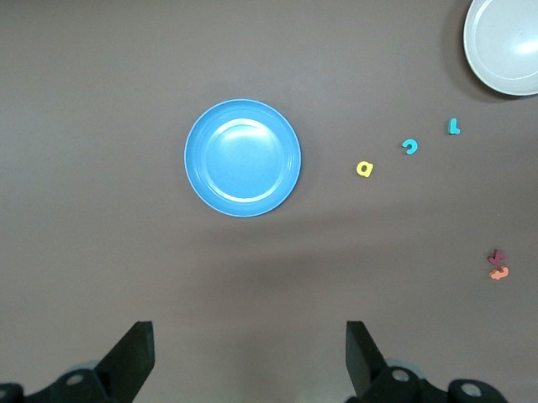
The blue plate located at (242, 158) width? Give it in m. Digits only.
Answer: 0.198
